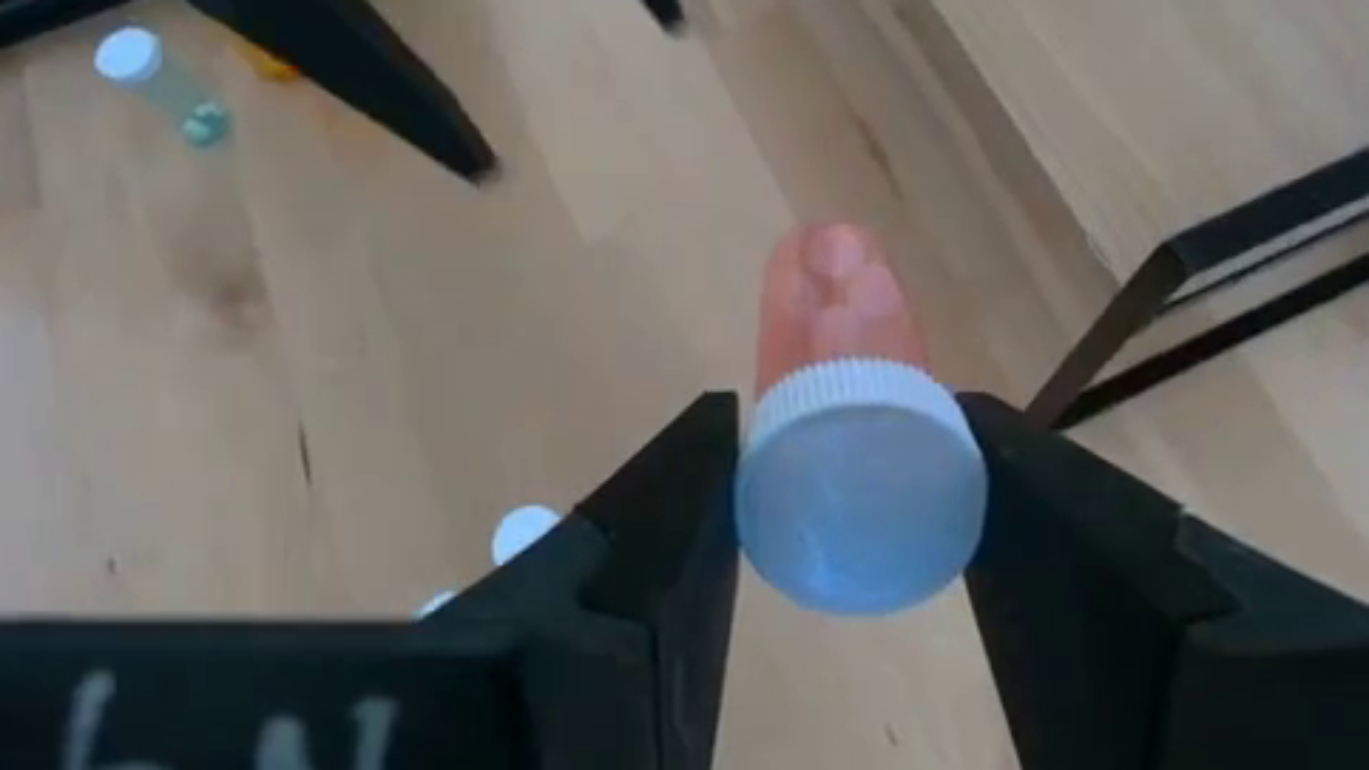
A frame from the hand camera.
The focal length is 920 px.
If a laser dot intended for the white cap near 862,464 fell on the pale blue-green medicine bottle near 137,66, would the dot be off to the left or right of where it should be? left
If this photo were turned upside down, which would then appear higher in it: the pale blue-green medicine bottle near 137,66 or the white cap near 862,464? the white cap
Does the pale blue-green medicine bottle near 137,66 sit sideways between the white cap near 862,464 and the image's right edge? no
